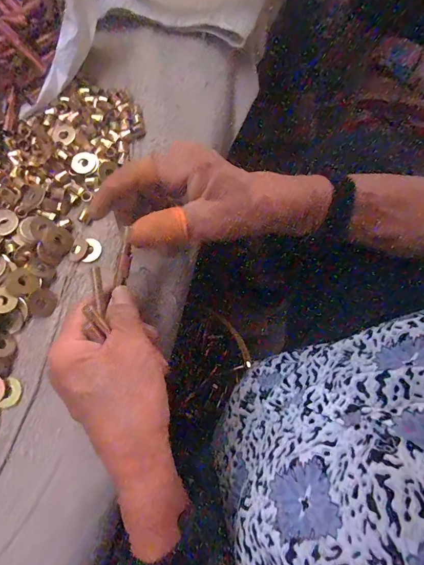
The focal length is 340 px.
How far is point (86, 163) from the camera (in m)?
0.287
